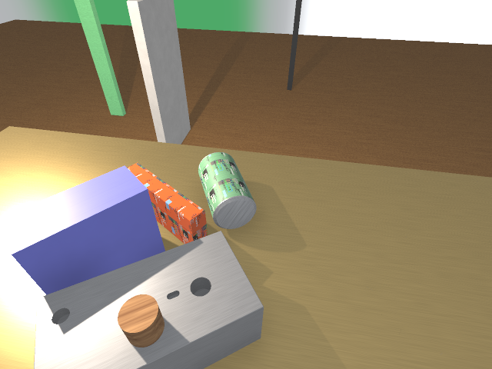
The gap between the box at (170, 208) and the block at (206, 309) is 3.5 cm.
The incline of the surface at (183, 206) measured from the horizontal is 0 degrees.
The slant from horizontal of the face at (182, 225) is 90 degrees.
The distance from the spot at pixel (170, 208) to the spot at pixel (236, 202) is 9.0 cm.
